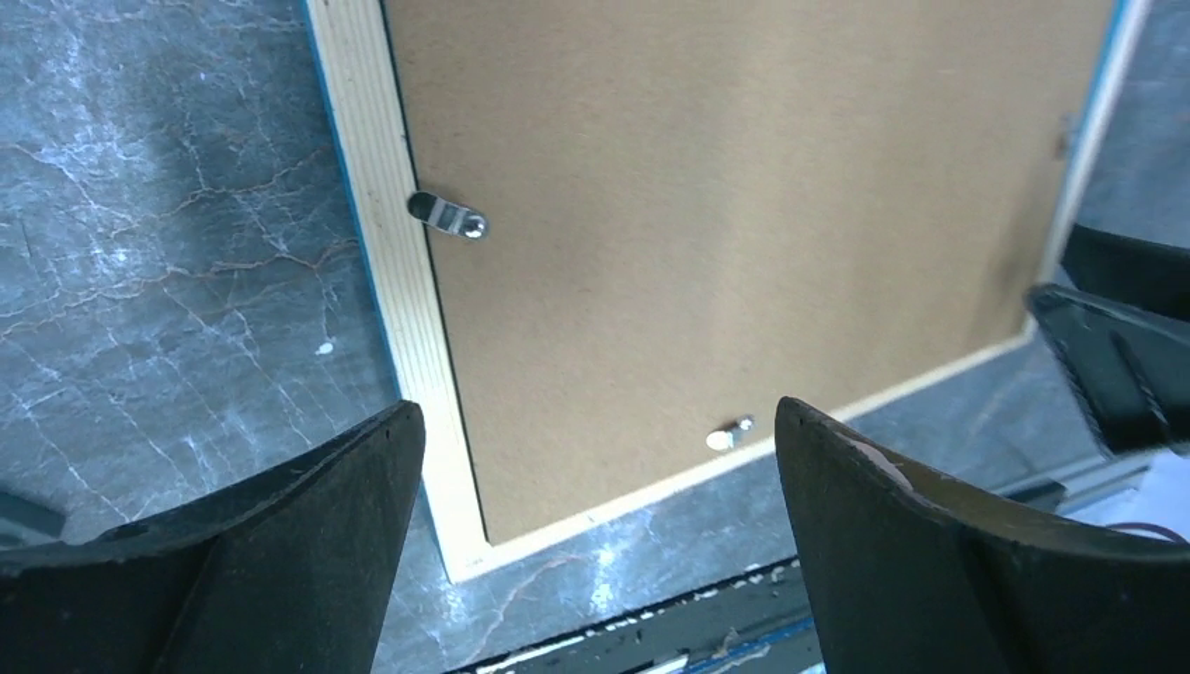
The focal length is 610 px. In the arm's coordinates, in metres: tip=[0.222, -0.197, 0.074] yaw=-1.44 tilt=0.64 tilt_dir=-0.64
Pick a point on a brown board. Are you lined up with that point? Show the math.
Brown board: at (758, 172)
Where the gripper would land if it went straight down: (527, 342)
Gap right in the picture ≈ 0.085 m
Gap up in the picture ≈ 0.044 m
Picture right, in the arm's axes = (cos(yaw), sin(yaw)) = (cos(-1.44), sin(-1.44)) = (0.130, -0.991)
Picture up, in the arm's axes = (-sin(yaw), cos(yaw)) = (0.991, 0.130)
Move = gap right × picture right + gap up × picture up = 0.085 × (0.130, -0.991) + 0.044 × (0.991, 0.130) = (0.055, -0.079) m
New position = tip + move = (0.222, -0.197) + (0.055, -0.079) = (0.277, -0.276) m
Length of the move = √(0.055² + (-0.079)²) = 0.096 m
Lined up (within 0.02 m)? 0.096 ≥ 0.02, so no
